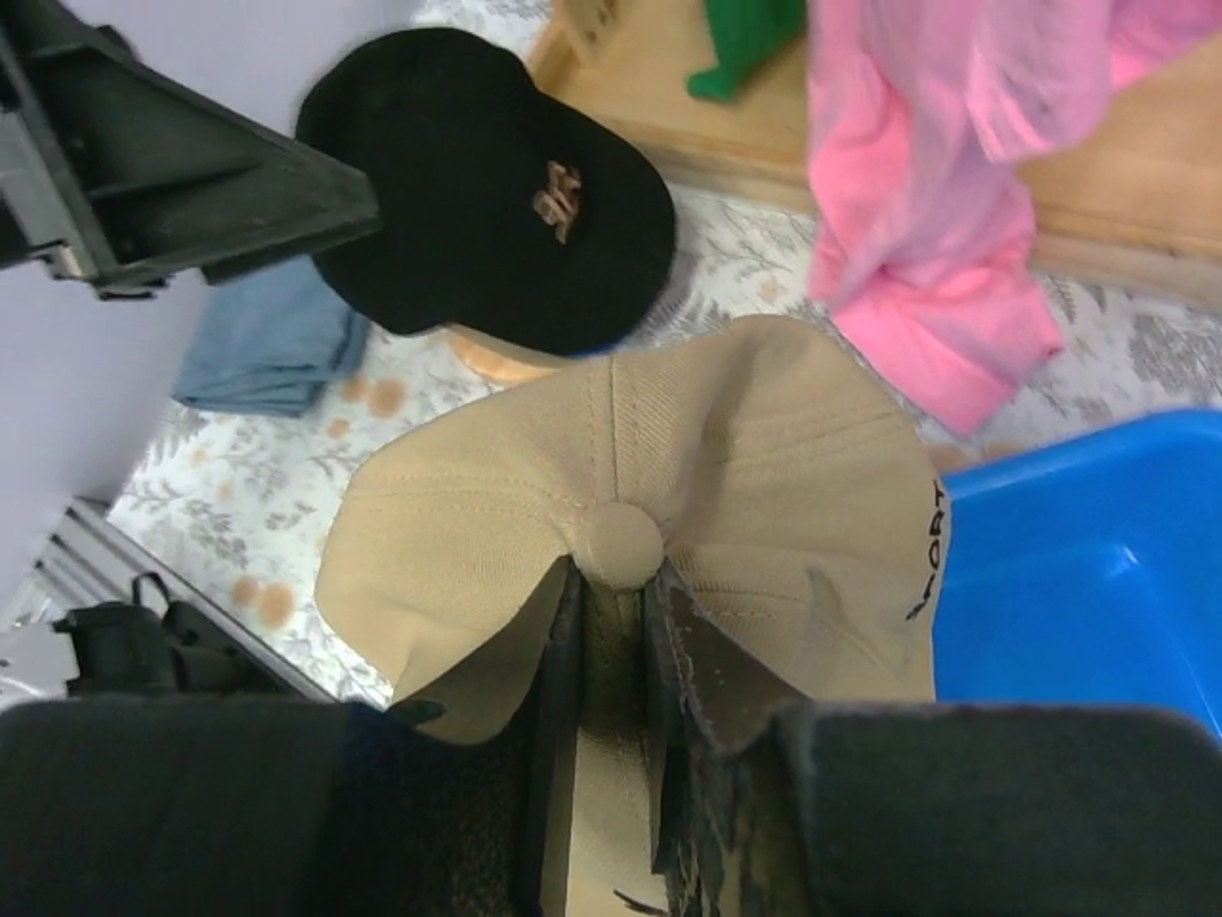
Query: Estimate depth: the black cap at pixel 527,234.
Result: 45.3cm
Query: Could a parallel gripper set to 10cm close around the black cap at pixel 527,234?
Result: no
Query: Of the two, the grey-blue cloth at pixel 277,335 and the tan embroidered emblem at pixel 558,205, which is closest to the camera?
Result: the tan embroidered emblem
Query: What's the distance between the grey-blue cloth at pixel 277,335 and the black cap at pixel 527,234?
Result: 36.3cm
